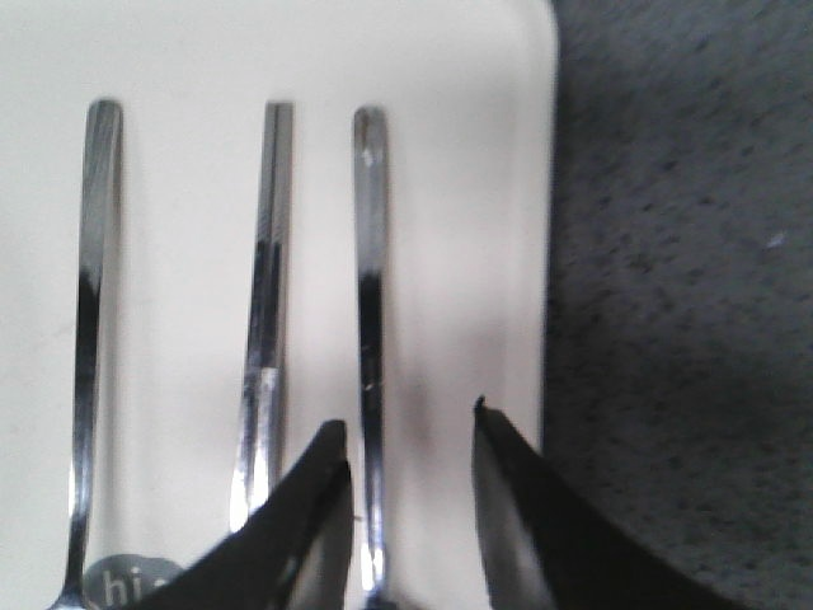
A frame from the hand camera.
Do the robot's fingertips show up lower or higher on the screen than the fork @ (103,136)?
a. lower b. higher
a.
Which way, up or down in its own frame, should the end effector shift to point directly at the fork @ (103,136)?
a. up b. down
a.
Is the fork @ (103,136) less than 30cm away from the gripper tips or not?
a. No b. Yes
b.
